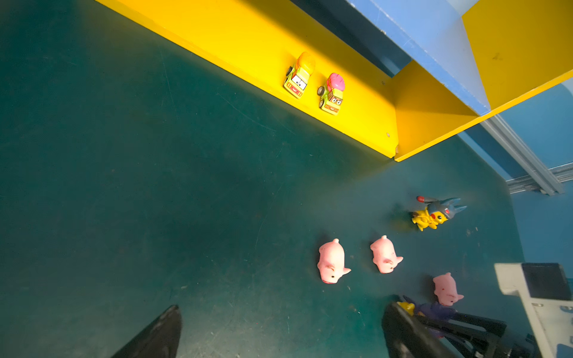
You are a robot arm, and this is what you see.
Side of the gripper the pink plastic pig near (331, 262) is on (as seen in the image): right
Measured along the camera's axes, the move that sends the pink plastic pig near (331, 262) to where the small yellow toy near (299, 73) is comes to 3 cm to the left, 23 cm up and 3 cm forward.
